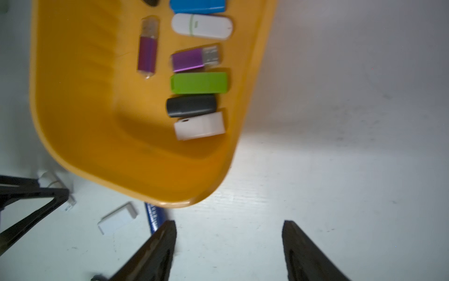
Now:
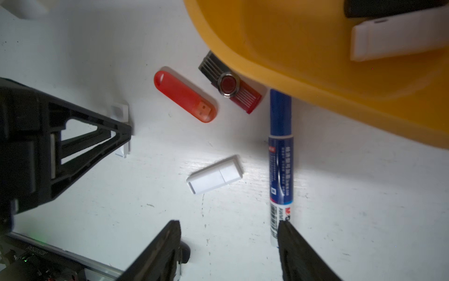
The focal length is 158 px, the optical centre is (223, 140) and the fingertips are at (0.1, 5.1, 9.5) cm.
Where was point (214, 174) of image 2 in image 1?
[114, 217]
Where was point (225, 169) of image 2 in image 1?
[121, 213]
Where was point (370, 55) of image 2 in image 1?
[186, 138]
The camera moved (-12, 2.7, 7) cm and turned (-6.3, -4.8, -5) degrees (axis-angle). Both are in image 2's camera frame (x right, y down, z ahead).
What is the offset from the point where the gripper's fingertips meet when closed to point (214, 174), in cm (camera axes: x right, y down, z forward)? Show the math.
Match in image 1: (114, 217)
Lens distortion: small
Corrected for the turn = (114, 217) rotated by (6.3, 4.8, 5) degrees = (132, 185)
Disparity in x = 132 − 214 = -82 px
Pixels from centre = 132 − 223 = -91 px
Depth = (focal length × move right − pixels from centre × move ahead) / disparity = (158 × (-12) − (-91) × 7) / (-82) = (-1896 − (-637)) / (-82) = -1259 / (-82) = 15.4 cm
Right of the camera ≈ -0.9 cm
Down from the camera ≈ 3.1 cm
From the fingertips = (right, down, depth) − fingertips = (-0.9, 3.1, 15.4) − (0.1, 5.1, 9.5) = (-1.0, -2.0, 5.9) cm
If I closed now, would that point be between the fingertips? no
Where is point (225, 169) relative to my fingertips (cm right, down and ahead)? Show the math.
Match in image 1: (121, 213)
Lens distortion: small
Corrected for the turn = (121, 213) rotated by (6.3, 4.8, 5) degrees = (138, 182)
Disparity in x = 138 − 225 = -87 px
Pixels from centre = 138 − 223 = -85 px
Depth = (focal length × move right − pixels from centre × move ahead) / disparity = (158 × (-12) − (-85) × 7) / (-87) = (-1896 − (-595)) / (-87) = -1301 / (-87) = 15.0 cm
Right of the camera = (x − centre x) × depth / focal length = (225 − 223) × 15.0 / 158 = 0.2 cm
Down from the camera = (y − centre y) × depth / focal length = (169 − 140) × 15.0 / 158 = 2.8 cm
From the fingertips = (right, down, depth) − fingertips = (0.2, 2.8, 15.0) − (0.1, 5.1, 9.5) = (0.1, -2.3, 5.5) cm
If I closed now, would that point be between the fingertips? no
